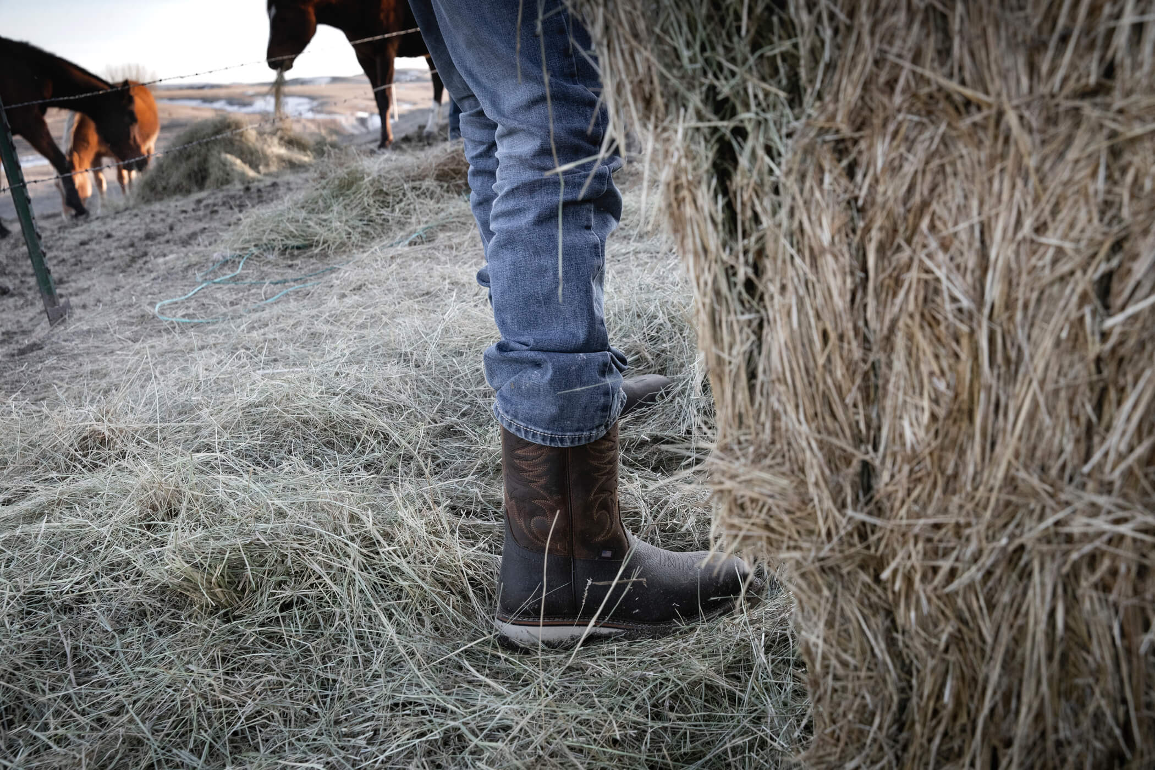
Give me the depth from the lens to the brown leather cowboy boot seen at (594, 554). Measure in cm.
99.4 centimetres or so.
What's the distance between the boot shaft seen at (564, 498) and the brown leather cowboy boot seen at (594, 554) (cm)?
Looks like 8.1 centimetres.
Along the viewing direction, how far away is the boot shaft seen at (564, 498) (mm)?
It's 970 millimetres away.
